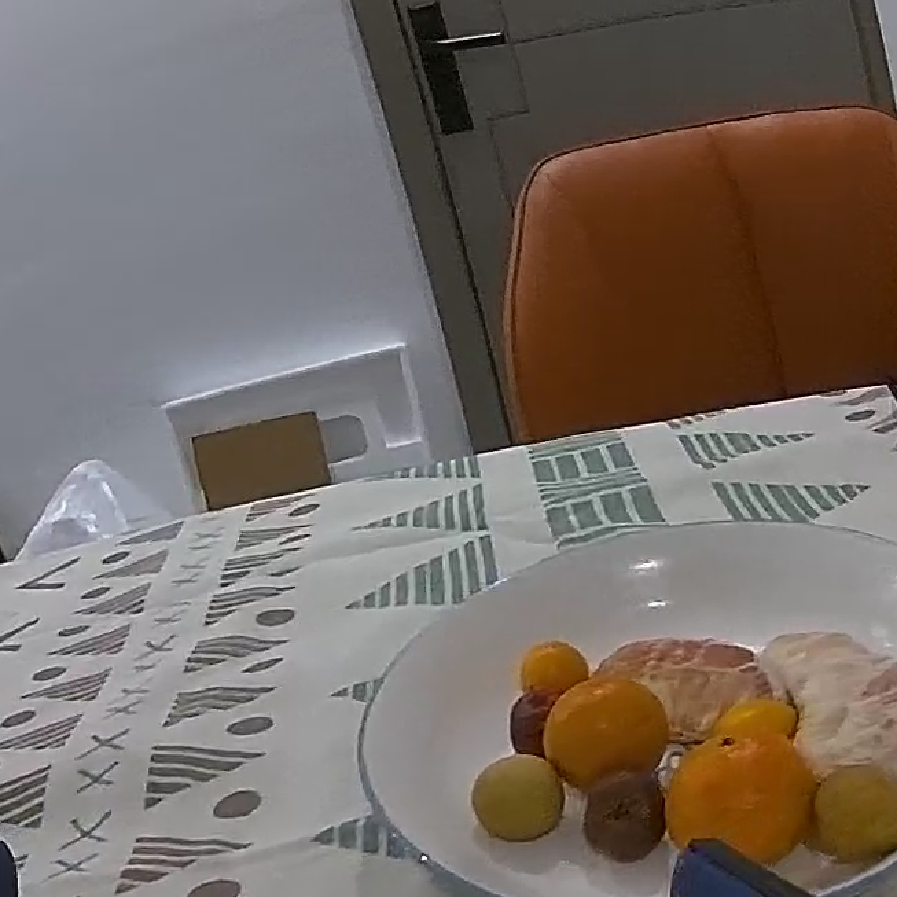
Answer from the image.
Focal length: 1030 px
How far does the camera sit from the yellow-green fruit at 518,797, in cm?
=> 29.8 centimetres
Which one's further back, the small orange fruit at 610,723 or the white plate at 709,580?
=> The white plate
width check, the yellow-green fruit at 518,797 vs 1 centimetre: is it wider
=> Yes
